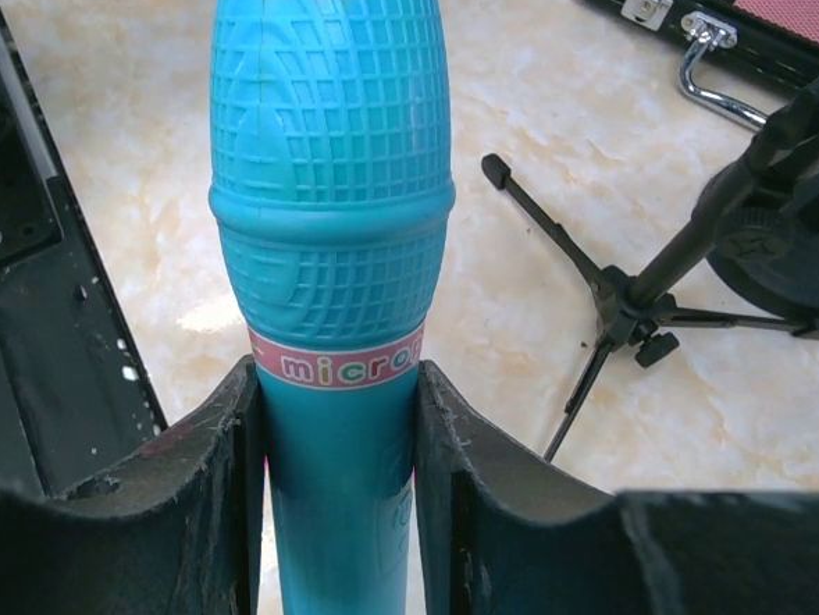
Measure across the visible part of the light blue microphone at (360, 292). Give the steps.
True span ~ 3.6 cm
Edges: (234, 292), (433, 292)
Apparent span = 433 - 234 = 199 px
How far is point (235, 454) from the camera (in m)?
0.093
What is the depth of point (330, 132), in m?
0.090
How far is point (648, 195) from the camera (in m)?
0.370
